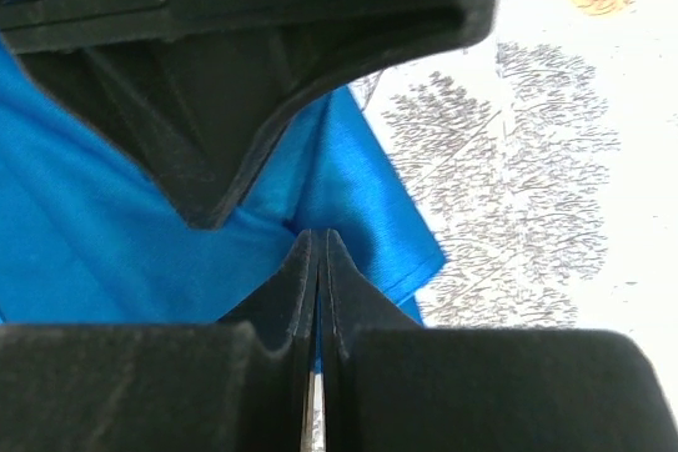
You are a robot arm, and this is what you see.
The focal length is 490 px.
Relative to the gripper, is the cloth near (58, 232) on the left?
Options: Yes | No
Yes
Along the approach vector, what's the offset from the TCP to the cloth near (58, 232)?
1.4 cm
